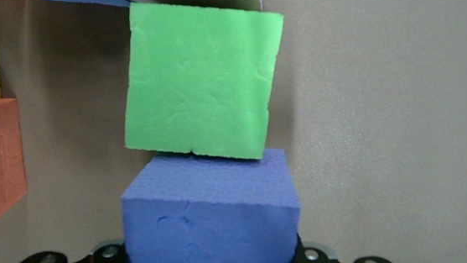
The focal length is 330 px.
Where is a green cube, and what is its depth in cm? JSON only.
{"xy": [199, 83], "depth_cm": 12.4}
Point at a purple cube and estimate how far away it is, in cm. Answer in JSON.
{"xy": [210, 229], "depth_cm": 11.0}
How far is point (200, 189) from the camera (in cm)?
11.5
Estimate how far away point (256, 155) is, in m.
0.129
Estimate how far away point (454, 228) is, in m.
0.197
